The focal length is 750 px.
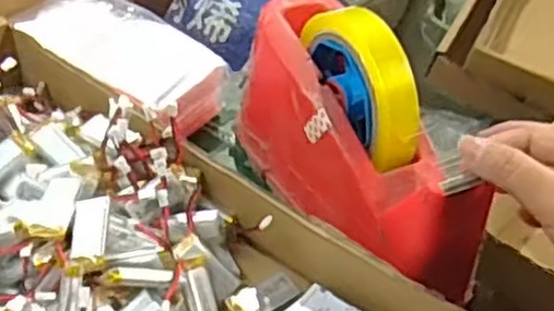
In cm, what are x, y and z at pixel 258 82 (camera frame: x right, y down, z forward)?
(-1.2, -4.7, 48.5)

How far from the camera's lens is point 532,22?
1.03 meters

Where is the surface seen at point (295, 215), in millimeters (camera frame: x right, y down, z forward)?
(10, 34, 425)

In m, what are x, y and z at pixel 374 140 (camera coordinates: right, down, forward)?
(0.055, -0.009, 0.429)

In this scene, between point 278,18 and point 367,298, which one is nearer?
point 367,298

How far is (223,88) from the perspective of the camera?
560mm

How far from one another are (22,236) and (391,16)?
103.3cm

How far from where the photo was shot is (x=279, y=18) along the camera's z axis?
482 millimetres

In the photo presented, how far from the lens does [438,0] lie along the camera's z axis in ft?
4.17

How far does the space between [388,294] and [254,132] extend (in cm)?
15.6

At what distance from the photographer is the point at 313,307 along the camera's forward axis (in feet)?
1.39

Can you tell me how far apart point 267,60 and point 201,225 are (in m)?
0.11

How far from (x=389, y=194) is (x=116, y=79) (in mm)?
216

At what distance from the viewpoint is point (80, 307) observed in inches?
14.42

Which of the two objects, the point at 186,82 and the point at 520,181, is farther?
the point at 186,82

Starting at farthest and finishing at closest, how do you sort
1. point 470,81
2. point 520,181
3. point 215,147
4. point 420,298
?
1. point 470,81
2. point 215,147
3. point 420,298
4. point 520,181

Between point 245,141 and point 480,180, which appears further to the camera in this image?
point 245,141

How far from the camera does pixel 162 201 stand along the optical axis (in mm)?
437

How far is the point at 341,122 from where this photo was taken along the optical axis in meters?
0.44

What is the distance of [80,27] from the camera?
1.862 feet

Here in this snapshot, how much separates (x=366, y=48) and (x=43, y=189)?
201 mm

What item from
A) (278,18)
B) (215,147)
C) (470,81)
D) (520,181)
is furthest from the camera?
(470,81)

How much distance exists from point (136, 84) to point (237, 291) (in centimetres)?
16.8
